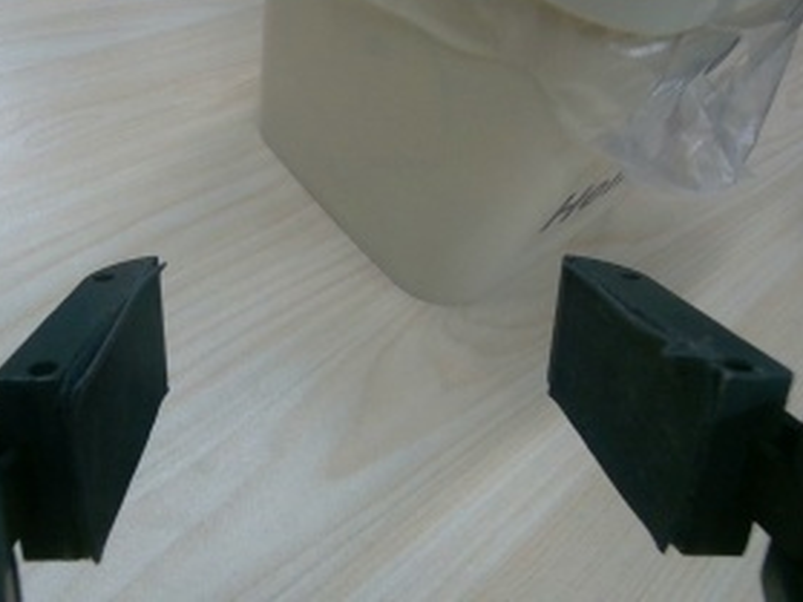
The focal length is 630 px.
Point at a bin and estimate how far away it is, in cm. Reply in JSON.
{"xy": [522, 59], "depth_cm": 15.8}
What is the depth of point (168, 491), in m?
0.193
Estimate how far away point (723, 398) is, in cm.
6.6
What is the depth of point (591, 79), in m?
0.154
